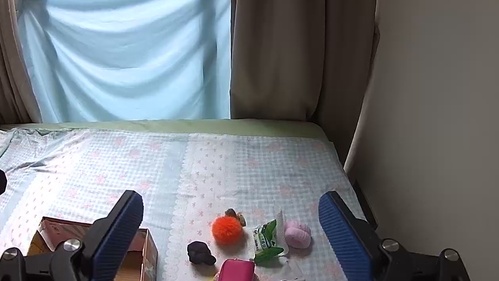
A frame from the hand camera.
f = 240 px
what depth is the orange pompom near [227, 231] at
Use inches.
21.3 in
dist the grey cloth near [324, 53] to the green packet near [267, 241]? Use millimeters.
717 mm
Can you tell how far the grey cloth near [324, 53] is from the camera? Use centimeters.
86.9 cm
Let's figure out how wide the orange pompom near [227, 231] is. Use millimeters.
72 mm
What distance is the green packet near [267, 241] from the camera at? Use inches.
20.1 in
